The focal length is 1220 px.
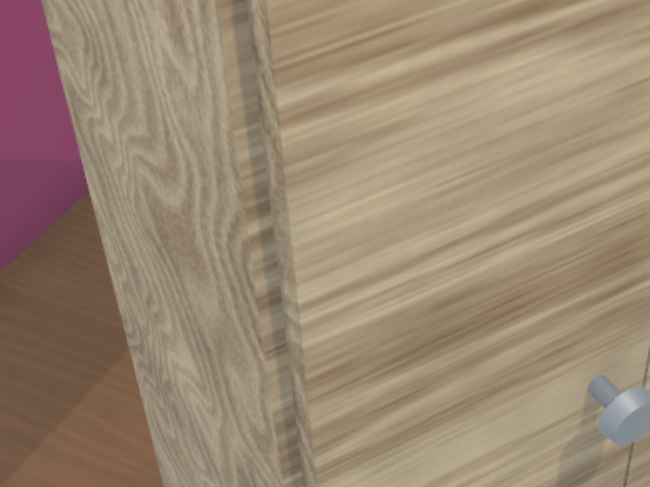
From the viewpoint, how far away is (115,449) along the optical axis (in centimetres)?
85.8

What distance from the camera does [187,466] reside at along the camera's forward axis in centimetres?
68.6

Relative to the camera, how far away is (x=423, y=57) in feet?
1.223

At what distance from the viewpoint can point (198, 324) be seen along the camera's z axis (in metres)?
0.520

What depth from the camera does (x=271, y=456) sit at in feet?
1.608

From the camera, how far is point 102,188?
59.8 centimetres

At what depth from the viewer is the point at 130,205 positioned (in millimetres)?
553

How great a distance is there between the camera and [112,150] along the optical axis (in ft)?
1.782
